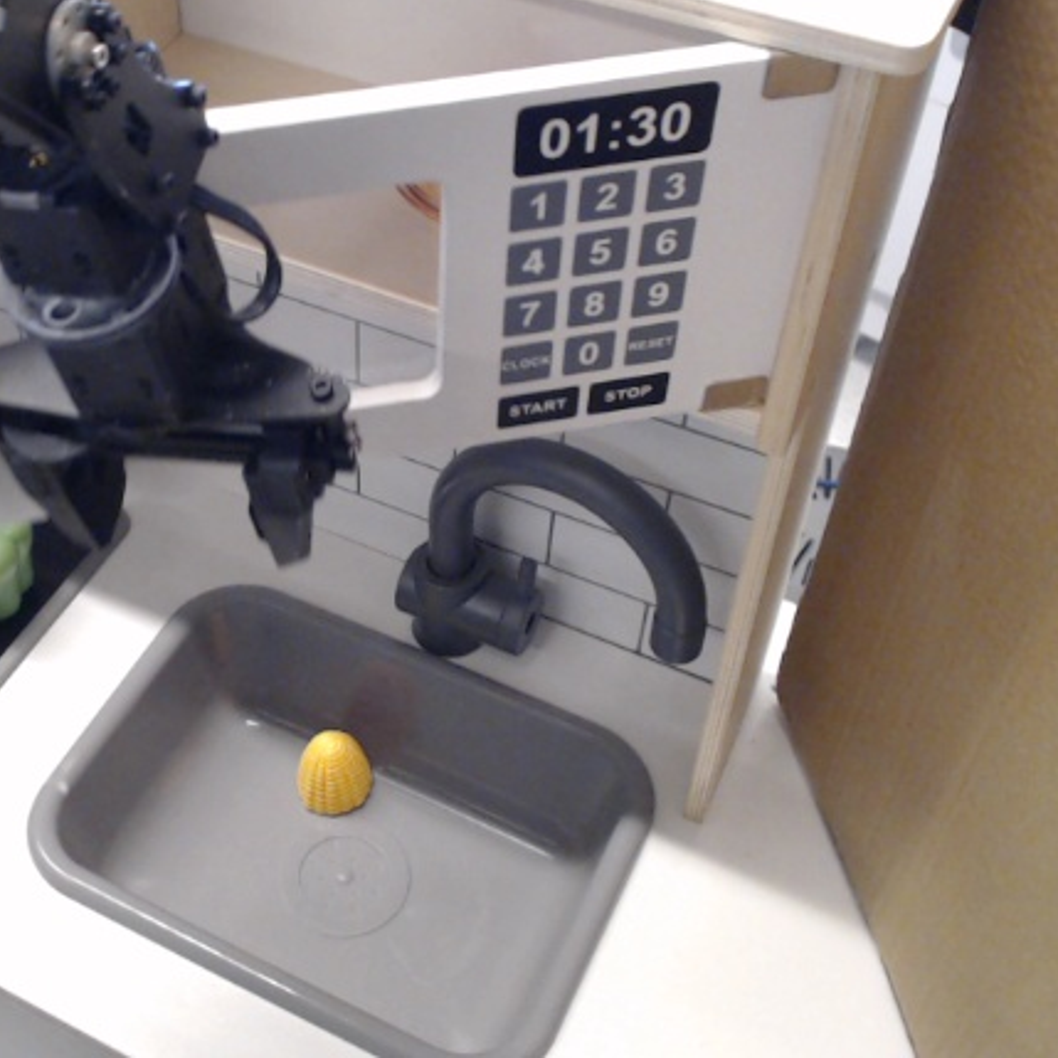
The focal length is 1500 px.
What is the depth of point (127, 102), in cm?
28.4
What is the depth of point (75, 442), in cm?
38.5
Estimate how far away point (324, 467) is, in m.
0.371
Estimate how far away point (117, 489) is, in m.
0.425
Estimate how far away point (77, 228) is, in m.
0.297
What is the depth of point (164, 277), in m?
0.321
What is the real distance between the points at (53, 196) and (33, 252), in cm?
2.1
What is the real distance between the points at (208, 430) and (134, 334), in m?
0.039
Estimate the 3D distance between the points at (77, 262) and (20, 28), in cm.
6.3
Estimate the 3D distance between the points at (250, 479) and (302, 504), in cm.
1.5
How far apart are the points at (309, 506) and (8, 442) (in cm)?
7.8
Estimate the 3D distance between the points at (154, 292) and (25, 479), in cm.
8.9
